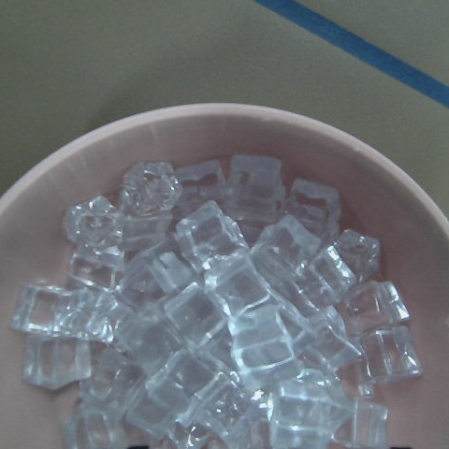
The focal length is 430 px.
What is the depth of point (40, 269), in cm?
19.0
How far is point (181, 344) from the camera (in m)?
0.191
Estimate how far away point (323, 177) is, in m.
0.187
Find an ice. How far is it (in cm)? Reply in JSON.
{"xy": [57, 362], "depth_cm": 19.4}
